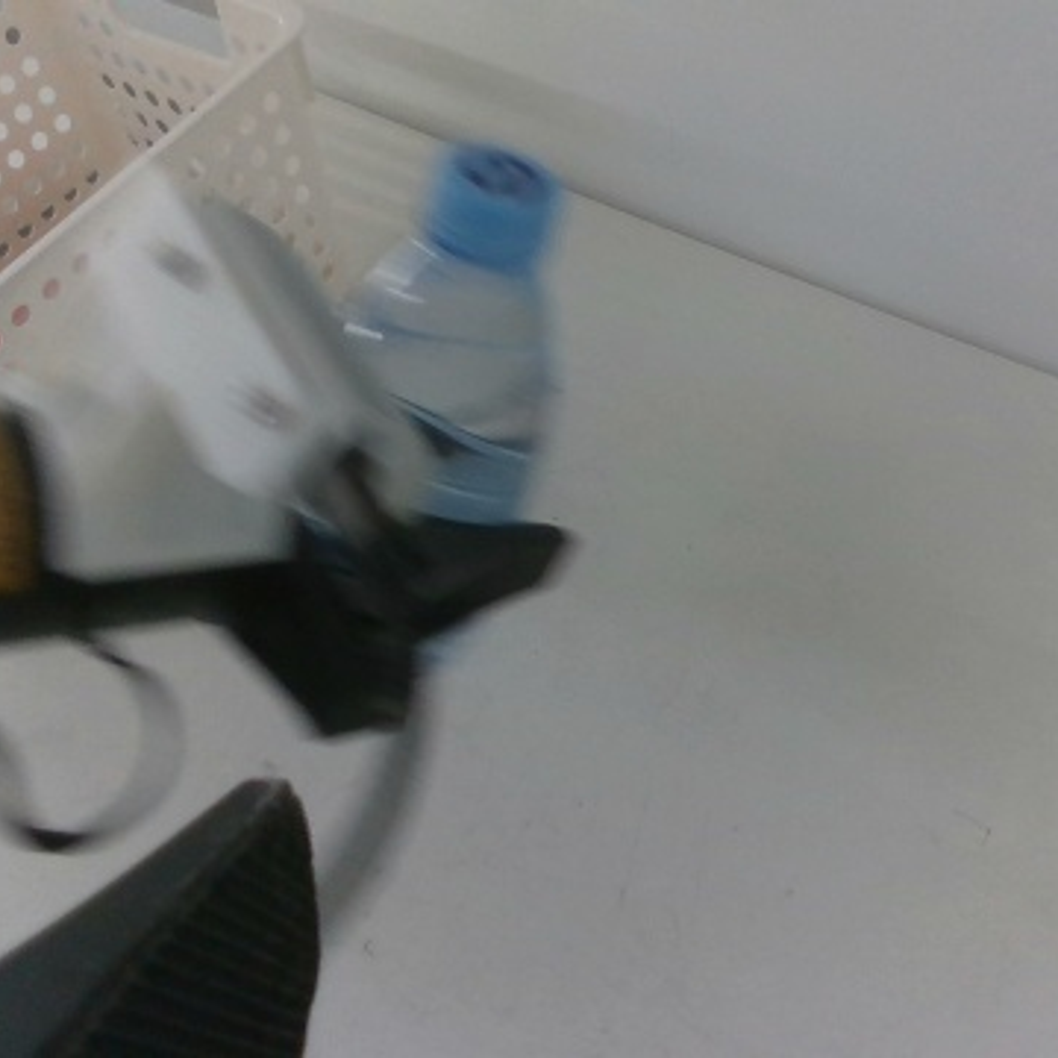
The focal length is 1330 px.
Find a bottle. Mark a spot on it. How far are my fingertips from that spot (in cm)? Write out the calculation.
Where the fingertips would meet: at (718, 881), depth ≈ 11.9 cm
Bottle: at (445, 312), depth ≈ 35.7 cm
Ahead = object depth - fingertip depth = 35.7 - 11.9 = 23.8 cm
Right of the fingertips ≈ -6.0 cm
Down from the fingertips ≈ -8.9 cm
Distance = sqrt(ahead^2 + right^2 + down^2) = sqrt(23.8^2 + (-6.0)^2 + (-8.9)^2) = 26.1 cm
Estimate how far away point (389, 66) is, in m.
0.73
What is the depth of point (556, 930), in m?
0.47
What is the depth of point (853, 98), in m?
0.56
